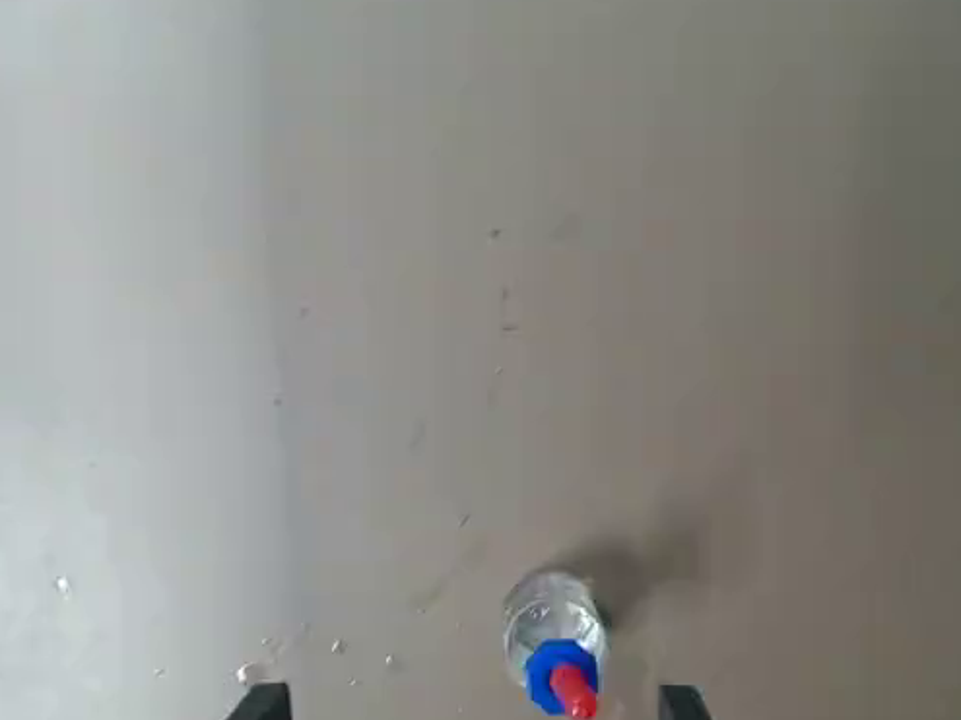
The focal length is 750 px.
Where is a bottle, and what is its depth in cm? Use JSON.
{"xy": [554, 639], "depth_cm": 36.7}
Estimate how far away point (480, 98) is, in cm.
43.0
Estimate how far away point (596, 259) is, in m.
0.443
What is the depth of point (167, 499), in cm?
44.5
